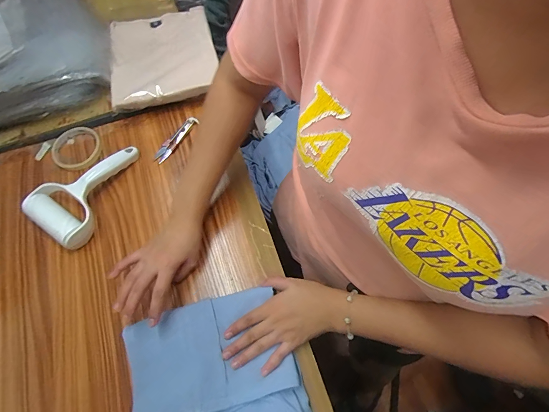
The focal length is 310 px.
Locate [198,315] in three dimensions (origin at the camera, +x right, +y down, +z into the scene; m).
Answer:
(-0.106, 0.152, 0.431)

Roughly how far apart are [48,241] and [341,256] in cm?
46.8

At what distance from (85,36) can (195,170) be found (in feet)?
1.280

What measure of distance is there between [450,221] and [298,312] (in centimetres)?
25.9

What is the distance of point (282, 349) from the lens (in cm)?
40.3

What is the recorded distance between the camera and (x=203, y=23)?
0.686 m

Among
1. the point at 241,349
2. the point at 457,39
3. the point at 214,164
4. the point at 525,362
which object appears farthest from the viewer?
the point at 214,164

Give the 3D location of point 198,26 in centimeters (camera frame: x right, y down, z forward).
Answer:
(-16.7, -39.6, 68.4)

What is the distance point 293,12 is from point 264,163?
689mm

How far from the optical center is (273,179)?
92.8 centimetres

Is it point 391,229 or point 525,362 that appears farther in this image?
point 525,362

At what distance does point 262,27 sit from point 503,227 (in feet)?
0.860

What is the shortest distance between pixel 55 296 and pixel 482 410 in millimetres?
1319

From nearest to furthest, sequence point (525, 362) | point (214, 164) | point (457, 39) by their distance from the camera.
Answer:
point (457, 39)
point (525, 362)
point (214, 164)

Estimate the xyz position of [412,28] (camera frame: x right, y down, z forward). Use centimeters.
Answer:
(7.7, -9.9, 17.2)

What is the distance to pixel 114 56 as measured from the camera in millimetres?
623

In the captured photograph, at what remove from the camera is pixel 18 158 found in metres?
0.573

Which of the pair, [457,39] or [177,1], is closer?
[457,39]

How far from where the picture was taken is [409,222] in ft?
0.703

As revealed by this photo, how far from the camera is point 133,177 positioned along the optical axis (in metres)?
0.542

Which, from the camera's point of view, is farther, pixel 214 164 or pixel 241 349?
pixel 214 164

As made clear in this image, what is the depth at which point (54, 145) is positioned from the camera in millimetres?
570

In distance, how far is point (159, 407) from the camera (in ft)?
1.208
